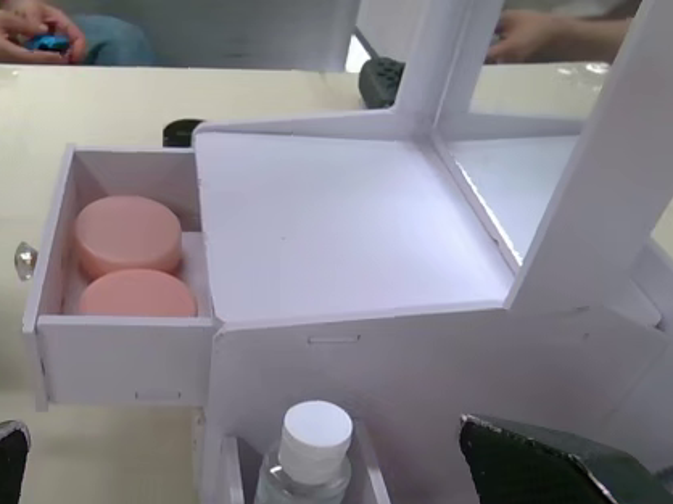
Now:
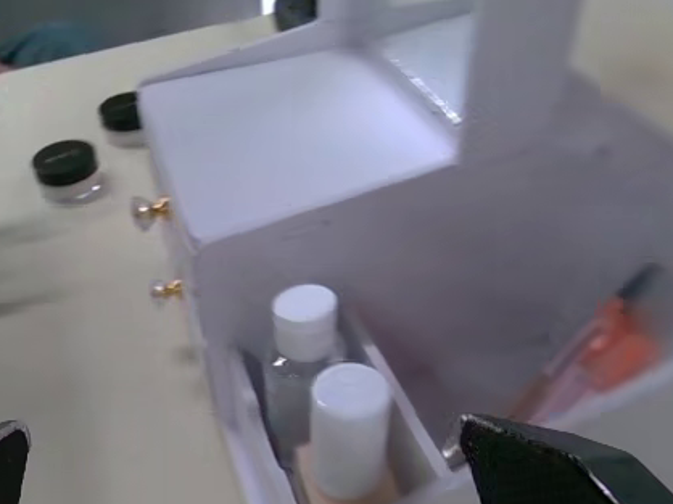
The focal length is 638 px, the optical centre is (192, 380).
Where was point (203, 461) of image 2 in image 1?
out of view
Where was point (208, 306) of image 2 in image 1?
[218, 390]
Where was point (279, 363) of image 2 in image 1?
[275, 470]
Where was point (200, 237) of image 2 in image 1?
[224, 321]
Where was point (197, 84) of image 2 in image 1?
[260, 146]
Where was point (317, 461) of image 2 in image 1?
out of view
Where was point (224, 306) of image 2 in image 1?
[235, 393]
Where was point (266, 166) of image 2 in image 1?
[311, 260]
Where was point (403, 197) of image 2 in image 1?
[444, 328]
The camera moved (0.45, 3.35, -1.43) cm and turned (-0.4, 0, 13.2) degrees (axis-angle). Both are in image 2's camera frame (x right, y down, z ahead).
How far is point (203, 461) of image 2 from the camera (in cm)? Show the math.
Same point in image 1: out of view, so can't triangulate
Estimated depth: about 33.7 cm
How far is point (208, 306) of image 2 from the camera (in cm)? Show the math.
Same point in image 1: (218, 390)
Lens distortion: small
Corrected for the turn = (218, 390) rotated by (0.4, 0, -13.2) degrees = (219, 379)
Parallax in y = 379 - 306 = 73 px
Pixels from centre = 379 - 380 = -1 px
Depth = (focal length * move down - pixels from centre * move ahead) / parallax = (638 * 3.35 - (-1) * (-1.43)) / 73 = (2137.3 - 1.43) / 73 = 2135.87 / 73 = 29.3 cm
